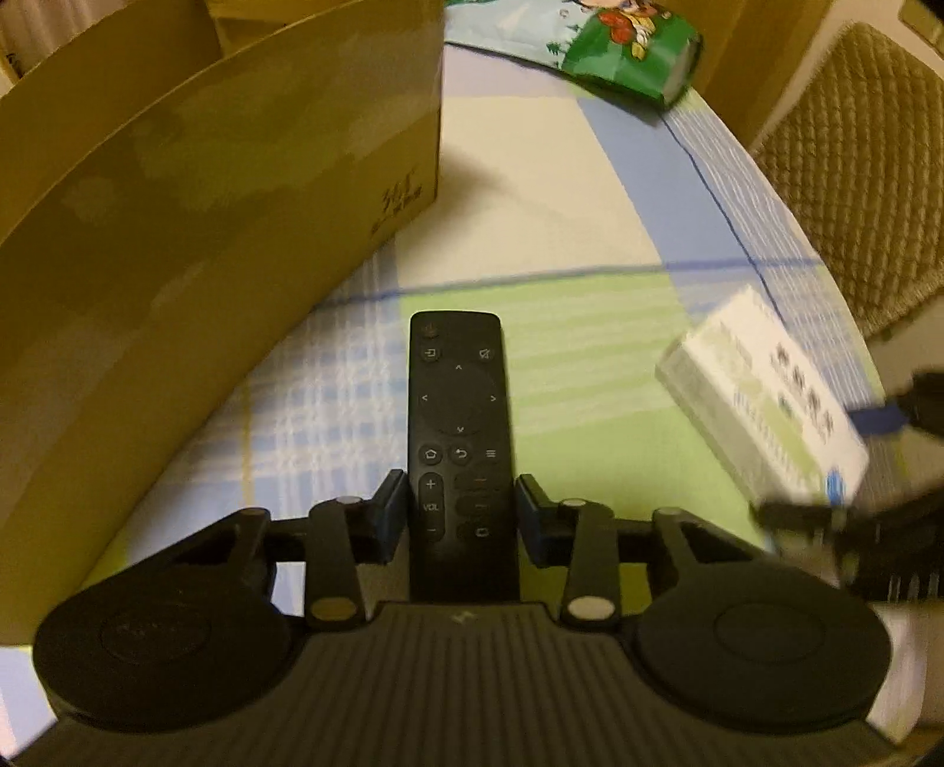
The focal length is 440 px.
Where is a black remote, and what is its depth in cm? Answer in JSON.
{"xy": [458, 438], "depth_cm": 15.6}
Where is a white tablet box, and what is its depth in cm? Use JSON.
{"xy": [760, 406], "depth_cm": 16.0}
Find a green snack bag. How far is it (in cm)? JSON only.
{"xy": [625, 53], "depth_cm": 25.3}
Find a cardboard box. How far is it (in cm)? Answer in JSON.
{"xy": [193, 235], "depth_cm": 10.8}
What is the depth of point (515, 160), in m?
0.248
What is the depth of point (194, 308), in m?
0.127
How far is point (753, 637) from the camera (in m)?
0.045
